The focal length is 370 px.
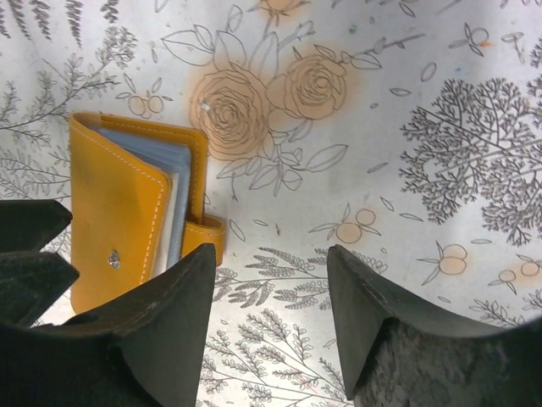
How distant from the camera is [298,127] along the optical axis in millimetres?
162

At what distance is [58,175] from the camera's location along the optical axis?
20.7 centimetres

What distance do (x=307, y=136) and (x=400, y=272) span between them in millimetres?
76

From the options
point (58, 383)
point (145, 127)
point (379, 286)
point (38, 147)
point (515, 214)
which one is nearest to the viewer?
point (58, 383)

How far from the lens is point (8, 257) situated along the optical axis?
10.6cm

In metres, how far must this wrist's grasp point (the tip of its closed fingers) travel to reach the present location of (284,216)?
0.03

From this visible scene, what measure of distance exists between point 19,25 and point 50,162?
0.228 feet

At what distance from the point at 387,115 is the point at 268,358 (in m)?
0.14

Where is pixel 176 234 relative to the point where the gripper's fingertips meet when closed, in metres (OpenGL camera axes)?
(-0.044, 0.005, -0.023)

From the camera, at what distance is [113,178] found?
152 mm

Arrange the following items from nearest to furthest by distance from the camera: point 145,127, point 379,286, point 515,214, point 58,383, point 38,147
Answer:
point 58,383
point 379,286
point 515,214
point 145,127
point 38,147

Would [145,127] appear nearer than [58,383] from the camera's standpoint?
No

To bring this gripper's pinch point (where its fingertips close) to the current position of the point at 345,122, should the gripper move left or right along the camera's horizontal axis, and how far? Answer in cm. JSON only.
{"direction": "right", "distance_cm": 3.1}

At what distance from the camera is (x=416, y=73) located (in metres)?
0.14

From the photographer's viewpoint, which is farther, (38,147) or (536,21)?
(38,147)

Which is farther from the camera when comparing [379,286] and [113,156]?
[113,156]

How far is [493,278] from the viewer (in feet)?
0.52

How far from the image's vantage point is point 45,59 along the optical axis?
0.609 feet

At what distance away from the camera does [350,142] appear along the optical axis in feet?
0.52

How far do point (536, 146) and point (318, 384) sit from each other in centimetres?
15.8

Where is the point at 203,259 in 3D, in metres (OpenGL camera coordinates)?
(-0.023, -0.020, -0.127)

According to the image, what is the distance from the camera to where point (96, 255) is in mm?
171

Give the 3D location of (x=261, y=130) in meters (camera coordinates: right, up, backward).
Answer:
(-0.004, 0.033, -0.166)

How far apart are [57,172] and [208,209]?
0.09 metres

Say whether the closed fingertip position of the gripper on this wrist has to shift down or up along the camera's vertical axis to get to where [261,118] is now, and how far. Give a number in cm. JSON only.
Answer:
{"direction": "up", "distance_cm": 5.8}

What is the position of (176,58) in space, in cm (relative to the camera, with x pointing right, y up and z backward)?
(-4.3, 6.6, -16.7)

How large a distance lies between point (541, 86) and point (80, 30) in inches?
7.83
